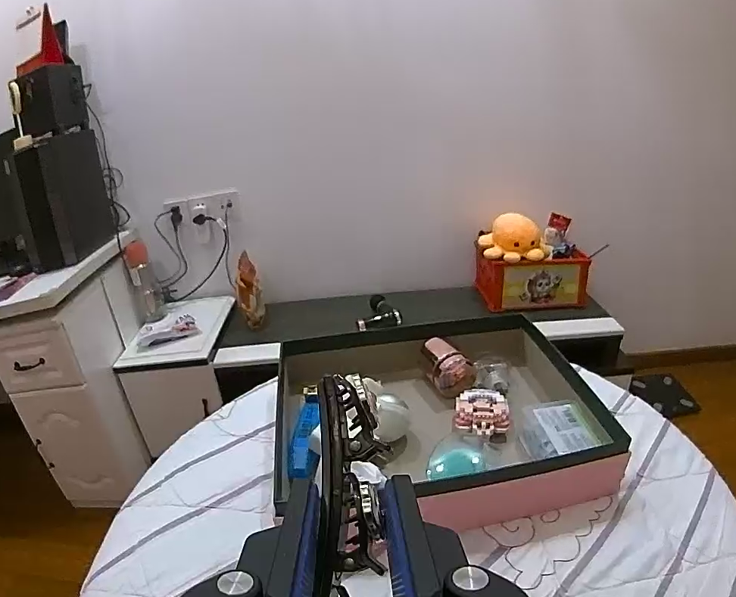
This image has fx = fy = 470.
(1) What's the depth of the white desk seen at [37, 334] in this frame (cm)? No need to be exact. Just the number.
Solution: 93
(2) Compute the depth of the long black hair clip seen at [338, 447] in camera coordinates. (in cm) No need to be exact. Just the number.
Solution: 12
(3) I'm trying to tell which is farther from the camera, point [451, 157] or the round table seen at [623, 555].
Solution: point [451, 157]
(4) Say how far the white desk seen at [37, 334] is from the long black hair clip seen at [338, 447]. (in cm) No need to be exact. Just the number.
Solution: 113
(5) Where along the depth axis is point [254, 421], counting from the camera (cm)? No need to be exact. Just the number.
Solution: 45
(6) In the actual world, point [350, 286] is how far from the round table seen at [623, 555] (cm)? No need to be exact. Just the number.
Solution: 129
